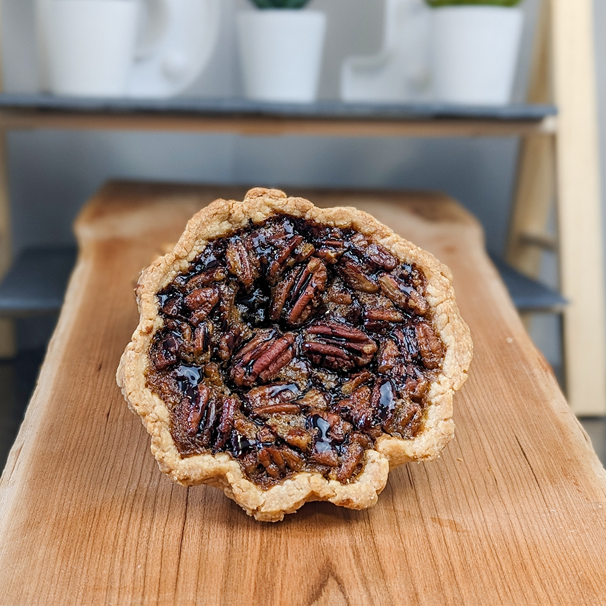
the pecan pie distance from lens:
39.4 cm
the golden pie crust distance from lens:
36.6 cm
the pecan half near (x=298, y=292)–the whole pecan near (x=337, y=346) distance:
2.5 cm
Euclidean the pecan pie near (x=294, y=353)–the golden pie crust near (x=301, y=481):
5.1 cm
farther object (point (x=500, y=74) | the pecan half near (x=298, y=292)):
point (x=500, y=74)
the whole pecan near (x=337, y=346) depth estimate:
39.1 cm
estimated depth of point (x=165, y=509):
38.1 cm
